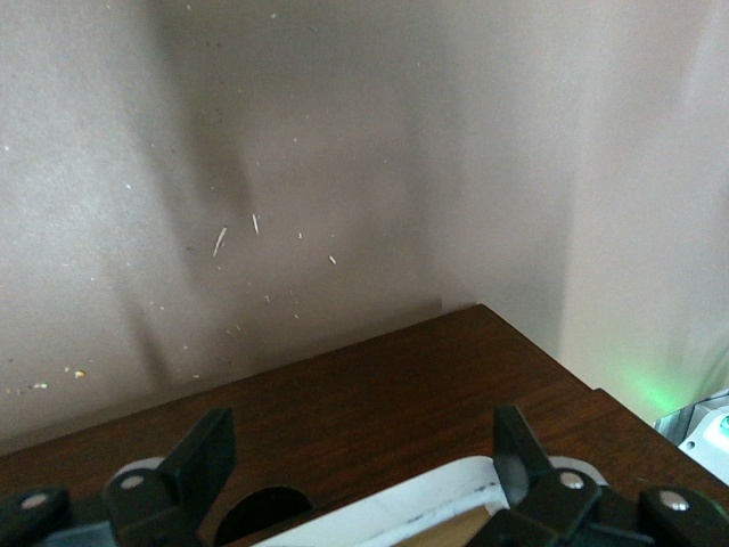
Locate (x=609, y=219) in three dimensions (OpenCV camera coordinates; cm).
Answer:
(18.5, -4.5, 33.5)

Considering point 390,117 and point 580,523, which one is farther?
point 390,117

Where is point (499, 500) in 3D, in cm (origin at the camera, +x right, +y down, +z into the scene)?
(4.5, 7.7, 15.1)

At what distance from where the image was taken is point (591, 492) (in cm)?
10.1

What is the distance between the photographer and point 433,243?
11.30 inches

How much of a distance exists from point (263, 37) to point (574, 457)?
0.238 m

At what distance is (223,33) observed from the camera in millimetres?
202

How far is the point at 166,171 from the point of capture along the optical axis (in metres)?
0.215

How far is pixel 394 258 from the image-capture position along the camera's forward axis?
281 millimetres

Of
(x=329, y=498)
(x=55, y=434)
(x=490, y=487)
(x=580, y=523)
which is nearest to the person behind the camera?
(x=580, y=523)

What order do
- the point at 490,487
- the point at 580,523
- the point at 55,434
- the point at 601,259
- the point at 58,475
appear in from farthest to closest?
the point at 601,259, the point at 55,434, the point at 58,475, the point at 490,487, the point at 580,523

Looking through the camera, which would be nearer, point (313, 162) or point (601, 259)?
point (313, 162)

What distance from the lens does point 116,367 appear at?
0.244 metres

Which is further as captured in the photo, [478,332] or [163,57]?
[478,332]

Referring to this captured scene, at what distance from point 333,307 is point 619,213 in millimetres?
232

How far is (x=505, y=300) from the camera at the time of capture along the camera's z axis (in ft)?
1.079

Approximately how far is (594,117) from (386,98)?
151mm

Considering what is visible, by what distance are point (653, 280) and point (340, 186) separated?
30.1 cm

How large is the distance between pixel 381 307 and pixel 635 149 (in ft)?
0.715

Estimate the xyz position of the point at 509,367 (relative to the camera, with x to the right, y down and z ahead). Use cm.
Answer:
(7.9, 5.0, 24.7)

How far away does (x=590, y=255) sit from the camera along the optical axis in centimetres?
34.3

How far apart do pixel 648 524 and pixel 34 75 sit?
0.846 ft

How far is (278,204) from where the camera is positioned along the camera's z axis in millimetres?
242
